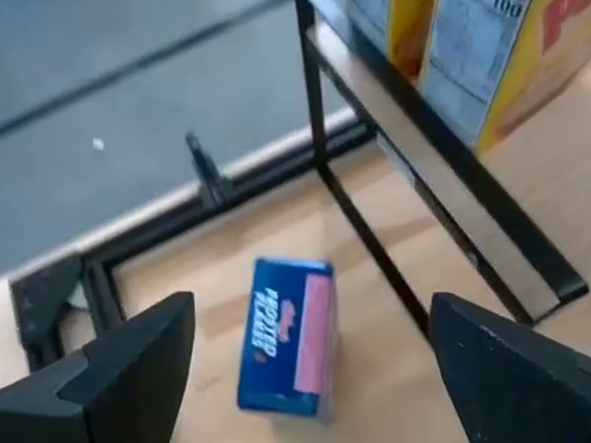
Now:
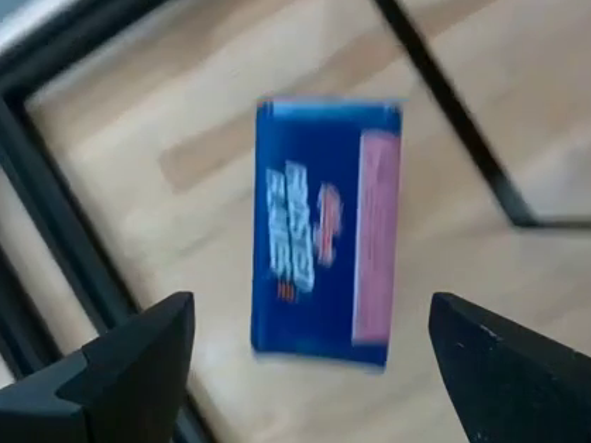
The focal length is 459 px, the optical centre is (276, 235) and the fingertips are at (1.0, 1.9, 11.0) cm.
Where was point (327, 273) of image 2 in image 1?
[283, 347]
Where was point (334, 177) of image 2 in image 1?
[291, 296]
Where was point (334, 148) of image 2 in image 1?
[292, 281]
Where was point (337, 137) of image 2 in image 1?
[294, 275]
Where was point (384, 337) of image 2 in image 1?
[315, 390]
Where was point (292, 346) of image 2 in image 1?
[261, 390]
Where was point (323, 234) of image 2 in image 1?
[283, 326]
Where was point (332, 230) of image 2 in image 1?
[287, 324]
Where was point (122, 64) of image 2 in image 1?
[180, 252]
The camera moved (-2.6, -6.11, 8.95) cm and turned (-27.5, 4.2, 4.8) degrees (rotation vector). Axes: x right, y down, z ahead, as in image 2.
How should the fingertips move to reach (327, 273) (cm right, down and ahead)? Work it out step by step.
Match in image 1: (283, 347)
Lens distortion: small
Without the rotation = (283, 347) rotated by (27.5, -4.2, -4.8) degrees = (249, 123)
Parallax in y = 123 − 273 = -150 px
Pixels from centre = 123 − 235 = -112 px
Depth = (focal length × move down − pixels from centre × move ahead) / parallax = (459 × (-6.11) − (-112) × 8.95) / (-150) = (-2804.49 − (-1002.4)) / (-150) = -1802.09 / (-150) = 12.0 cm
Right of the camera = (x − centre x) × depth / focal length = (327 − 276) × 12.0 / 459 = 1.3 cm
Down from the camera = (y − centre y) × depth / focal length = (273 − 235) × 12.0 / 459 = 1.0 cm
Offset = (right, down, depth) − fingertips = (1.3, 1.0, 12.0) − (1.0, 1.9, 11.0) = (0.3, -0.9, 1.0) cm
Between the fingers? maybe
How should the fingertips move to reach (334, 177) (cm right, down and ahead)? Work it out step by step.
Match in image 1: (291, 296)
Lens distortion: small
Without the rotation = (291, 296) rotated by (27.5, -4.2, -4.8) degrees = (252, 69)
Parallax in y = 69 − 177 = -108 px
Pixels from centre = 69 − 235 = -166 px
Depth = (focal length × move down − pixels from centre × move ahead) / parallax = (459 × (-6.11) − (-166) × 8.95) / (-108) = (-2804.49 − (-1485.7)) / (-108) = -1318.79 / (-108) = 12.2 cm
Right of the camera = (x − centre x) × depth / focal length = (334 − 276) × 12.2 / 459 = 1.5 cm
Down from the camera = (y − centre y) × depth / focal length = (177 − 235) × 12.2 / 459 = -1.5 cm
Offset = (right, down, depth) − fingertips = (1.5, -1.5, 12.2) − (1.0, 1.9, 11.0) = (0.5, -3.4, 1.2) cm
Between the fingers? no
